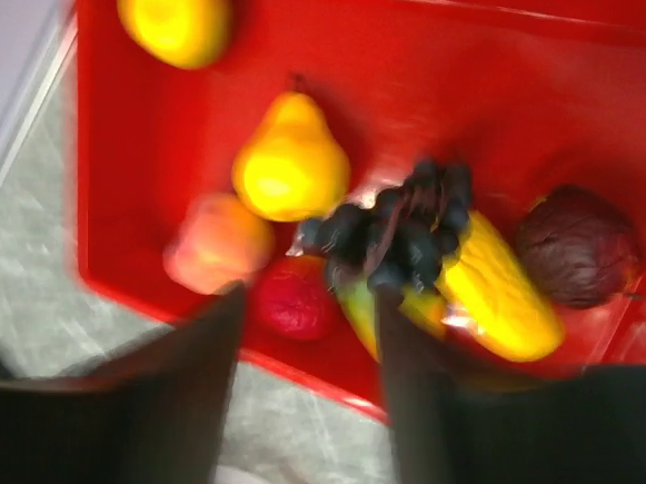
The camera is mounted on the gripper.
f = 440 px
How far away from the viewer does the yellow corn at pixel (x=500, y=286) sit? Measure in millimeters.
277 mm
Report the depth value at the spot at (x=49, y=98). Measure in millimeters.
448 mm
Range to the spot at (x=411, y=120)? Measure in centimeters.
31.7 cm
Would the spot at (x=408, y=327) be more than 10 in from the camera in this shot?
no
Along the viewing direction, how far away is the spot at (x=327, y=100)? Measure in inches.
13.2 in
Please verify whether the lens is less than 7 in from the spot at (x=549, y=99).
no
